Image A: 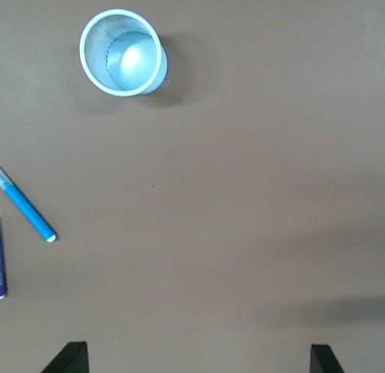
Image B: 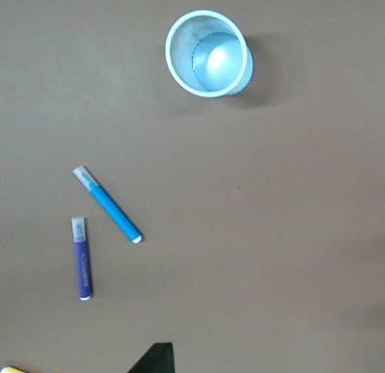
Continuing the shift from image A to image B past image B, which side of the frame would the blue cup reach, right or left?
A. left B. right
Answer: B
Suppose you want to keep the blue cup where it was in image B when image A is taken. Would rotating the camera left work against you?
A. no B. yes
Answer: A
